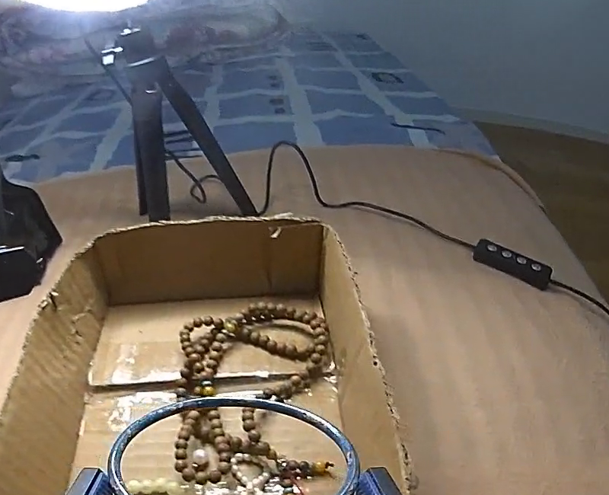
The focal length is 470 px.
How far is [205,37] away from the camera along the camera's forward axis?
1.009m

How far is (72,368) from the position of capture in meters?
0.249

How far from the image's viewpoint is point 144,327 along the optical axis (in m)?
0.301

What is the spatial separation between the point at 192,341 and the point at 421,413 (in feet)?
0.479

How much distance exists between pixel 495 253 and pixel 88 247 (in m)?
0.313

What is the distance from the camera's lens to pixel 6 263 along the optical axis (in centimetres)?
14.3

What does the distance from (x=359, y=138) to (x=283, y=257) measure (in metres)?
0.349

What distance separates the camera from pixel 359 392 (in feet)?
0.741

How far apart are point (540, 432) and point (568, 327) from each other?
0.108 metres

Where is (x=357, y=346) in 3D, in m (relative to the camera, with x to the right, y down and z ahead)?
(0.027, 0.050, 0.235)

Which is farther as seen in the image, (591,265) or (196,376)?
(591,265)

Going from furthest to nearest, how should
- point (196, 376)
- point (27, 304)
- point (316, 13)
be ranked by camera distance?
point (316, 13) > point (27, 304) > point (196, 376)

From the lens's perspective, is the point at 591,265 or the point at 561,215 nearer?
the point at 591,265

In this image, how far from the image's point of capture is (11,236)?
1.072 ft

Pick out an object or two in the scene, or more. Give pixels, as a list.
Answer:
- thin bangle (233, 469)

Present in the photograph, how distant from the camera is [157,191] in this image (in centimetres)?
34.2

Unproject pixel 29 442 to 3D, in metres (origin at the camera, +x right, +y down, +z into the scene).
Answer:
(-0.134, 0.091, 0.186)

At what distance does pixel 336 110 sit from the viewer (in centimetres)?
73.3
